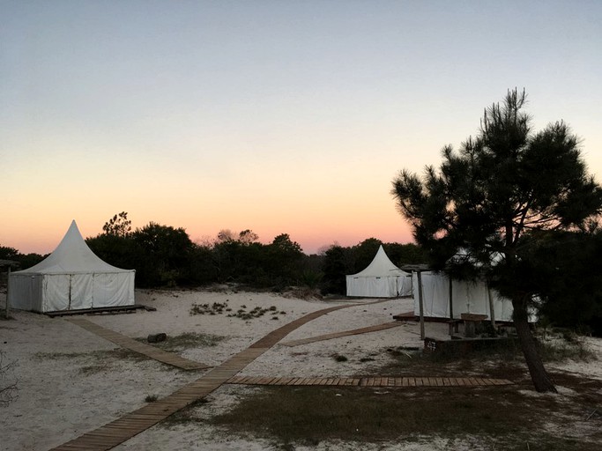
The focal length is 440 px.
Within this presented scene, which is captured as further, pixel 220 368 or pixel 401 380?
pixel 220 368

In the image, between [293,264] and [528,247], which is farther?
[293,264]

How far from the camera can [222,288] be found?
29.2 meters

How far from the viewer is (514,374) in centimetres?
827

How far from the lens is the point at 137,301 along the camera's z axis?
2236 cm

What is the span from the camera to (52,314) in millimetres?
18266

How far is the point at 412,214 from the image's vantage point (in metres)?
7.56

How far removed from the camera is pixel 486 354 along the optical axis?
10.2 m

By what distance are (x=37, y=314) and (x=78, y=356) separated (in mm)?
9609

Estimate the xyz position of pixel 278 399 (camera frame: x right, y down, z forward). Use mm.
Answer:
(-339, 2677, 6750)

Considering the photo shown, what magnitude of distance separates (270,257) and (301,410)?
2991cm

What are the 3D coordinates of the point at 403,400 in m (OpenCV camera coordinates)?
(1.53, 2.62, 6.58)

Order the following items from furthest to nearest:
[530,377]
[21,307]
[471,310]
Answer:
[21,307] > [471,310] > [530,377]

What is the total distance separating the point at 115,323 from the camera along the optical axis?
1627 centimetres

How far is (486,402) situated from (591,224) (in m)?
3.07

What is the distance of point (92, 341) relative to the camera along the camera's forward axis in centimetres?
1282

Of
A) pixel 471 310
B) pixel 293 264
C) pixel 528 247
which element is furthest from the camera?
pixel 293 264

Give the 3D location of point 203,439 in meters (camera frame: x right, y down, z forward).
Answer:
(-1.14, 2.50, 5.13)

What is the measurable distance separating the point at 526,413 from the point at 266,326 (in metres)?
10.8

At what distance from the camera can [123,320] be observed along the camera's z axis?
676 inches

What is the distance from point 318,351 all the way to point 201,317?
807 cm

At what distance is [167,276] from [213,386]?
2067cm

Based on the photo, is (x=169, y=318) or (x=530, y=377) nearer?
(x=530, y=377)
